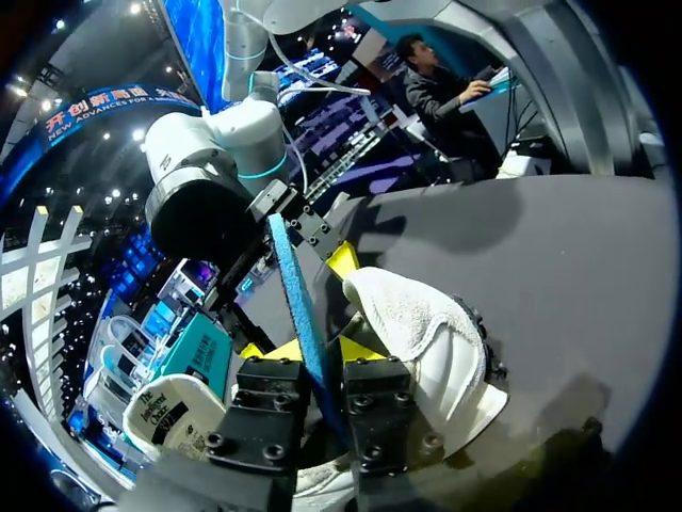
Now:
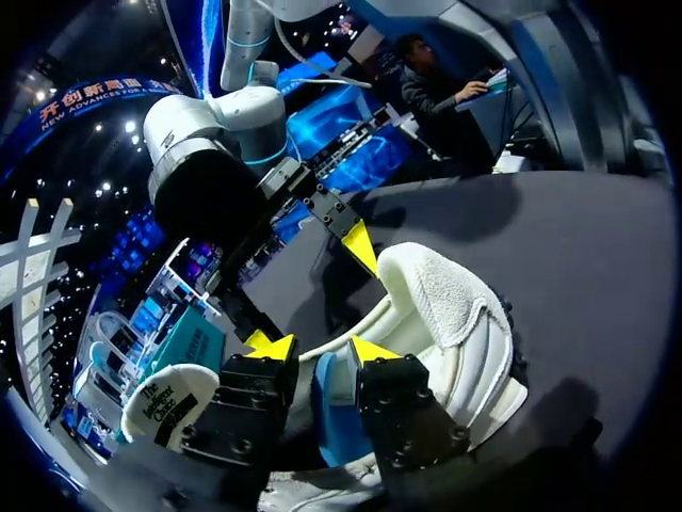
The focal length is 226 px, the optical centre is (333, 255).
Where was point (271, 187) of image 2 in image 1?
[260, 210]
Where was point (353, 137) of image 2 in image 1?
[361, 139]
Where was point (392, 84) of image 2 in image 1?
[398, 87]
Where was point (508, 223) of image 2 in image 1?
[507, 233]
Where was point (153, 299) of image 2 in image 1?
[165, 303]
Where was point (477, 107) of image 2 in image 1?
[481, 107]
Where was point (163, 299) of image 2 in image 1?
[175, 302]
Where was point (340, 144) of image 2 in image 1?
[349, 147]
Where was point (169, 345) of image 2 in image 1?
[178, 349]
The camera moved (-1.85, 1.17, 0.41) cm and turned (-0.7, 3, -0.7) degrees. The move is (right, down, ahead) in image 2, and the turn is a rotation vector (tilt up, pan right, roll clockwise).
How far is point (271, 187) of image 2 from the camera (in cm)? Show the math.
Match in image 1: (260, 210)
Lens distortion: small
With the camera's turn undone = (260, 210) rotated by (0.7, -3, 0.7) degrees = (247, 205)
Shift in x = 247 - 271 = -24 px
Pixels from centre = 247 - 333 = -86 px
Depth = (focal length * move right - pixels from centre * move ahead) / shift = (226 * (-1.85) - (-86) * 0.41) / (-24) = (-418.1 - (-35.26)) / (-24) = -382.84 / (-24) = 16.0 cm
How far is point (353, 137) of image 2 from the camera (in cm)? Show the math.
Match in image 1: (361, 139)
Lens distortion: too large to triangulate
Depth by eye ≈ 232.5 cm
